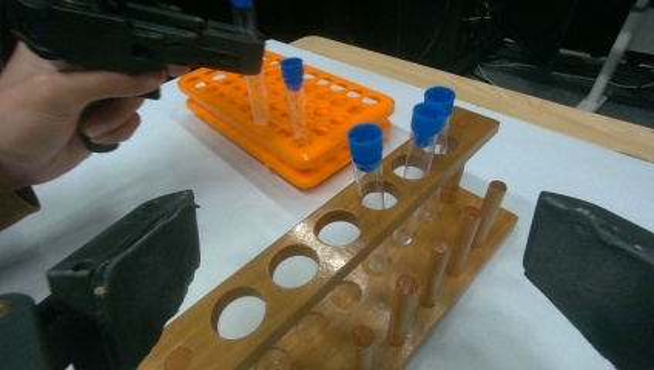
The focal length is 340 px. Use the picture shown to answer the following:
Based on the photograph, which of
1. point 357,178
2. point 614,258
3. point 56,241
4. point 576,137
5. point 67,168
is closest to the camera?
point 614,258

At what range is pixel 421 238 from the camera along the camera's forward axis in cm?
24.3

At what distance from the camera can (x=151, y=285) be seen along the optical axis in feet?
0.22

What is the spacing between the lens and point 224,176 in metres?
0.34

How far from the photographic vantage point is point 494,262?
0.783 ft

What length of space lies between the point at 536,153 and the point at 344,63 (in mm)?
295

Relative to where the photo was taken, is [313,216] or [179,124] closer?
[313,216]

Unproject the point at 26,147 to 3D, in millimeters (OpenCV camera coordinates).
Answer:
(-186, -23, 207)

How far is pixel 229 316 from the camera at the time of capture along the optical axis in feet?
0.74

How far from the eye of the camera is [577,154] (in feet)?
1.03

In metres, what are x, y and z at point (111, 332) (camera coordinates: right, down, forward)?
(-0.037, 0.026, 0.057)

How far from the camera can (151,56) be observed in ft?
0.64

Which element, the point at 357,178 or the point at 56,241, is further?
the point at 56,241

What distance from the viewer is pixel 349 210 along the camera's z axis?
0.17m

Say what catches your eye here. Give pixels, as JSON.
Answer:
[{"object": "wooden rack", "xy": [309, 270]}]

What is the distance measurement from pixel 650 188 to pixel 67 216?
51.4 centimetres

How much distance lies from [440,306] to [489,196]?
0.238 ft

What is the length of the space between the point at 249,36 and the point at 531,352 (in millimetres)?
263
